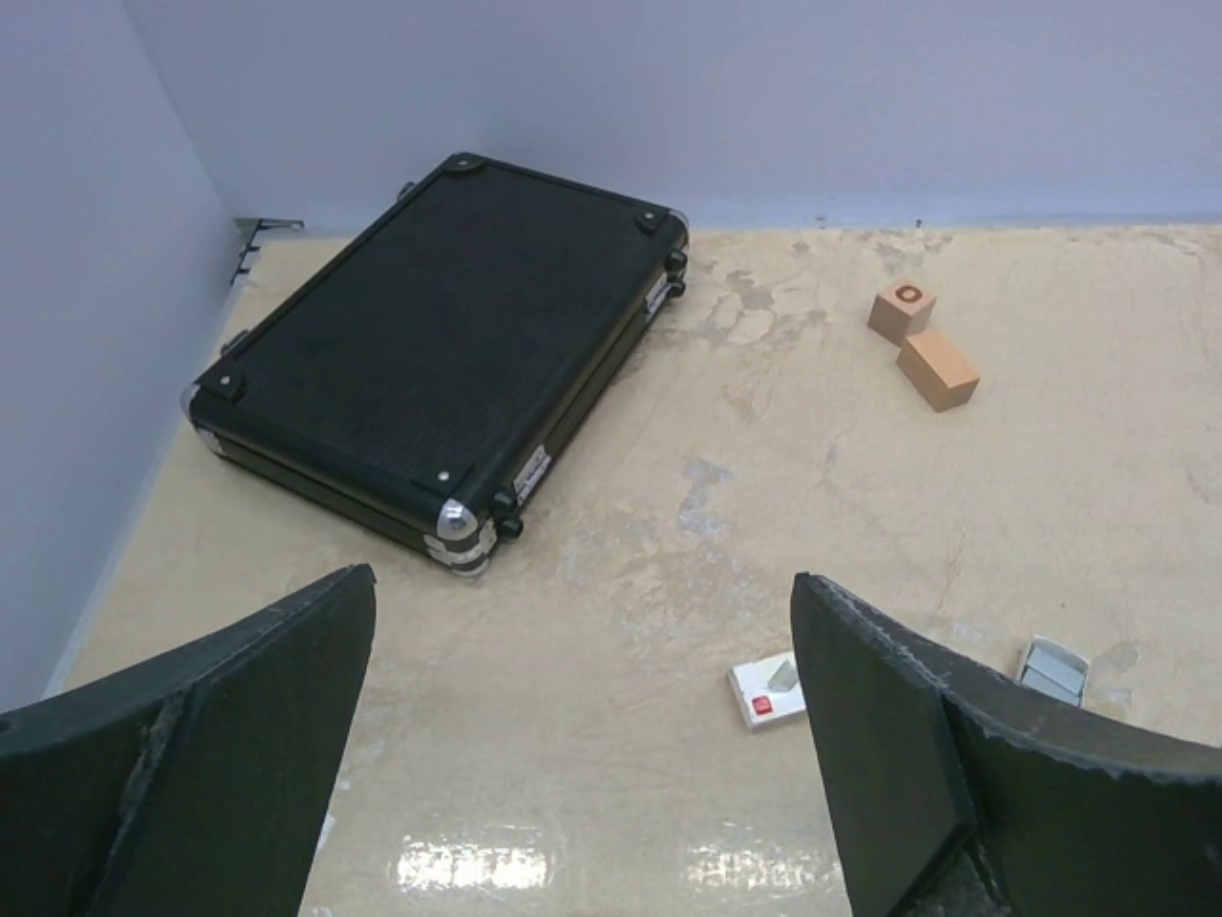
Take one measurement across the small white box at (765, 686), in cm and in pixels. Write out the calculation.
Actual size ≈ 2.9 cm
Edges: (759, 661), (775, 720)
Size in the image = √((775 - 759)² + (720 - 661)²) = 61 px
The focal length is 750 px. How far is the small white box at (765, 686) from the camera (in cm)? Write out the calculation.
Distance = focal length · actual size / size in the image = 750 · 2.9 / 61 = 35.7 cm
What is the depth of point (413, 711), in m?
0.380
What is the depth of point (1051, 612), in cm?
40.5
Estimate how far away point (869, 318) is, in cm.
54.6
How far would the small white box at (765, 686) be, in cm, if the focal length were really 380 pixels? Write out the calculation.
Distance = focal length · actual size / size in the image = 380 · 2.9 / 61 = 18.1 cm
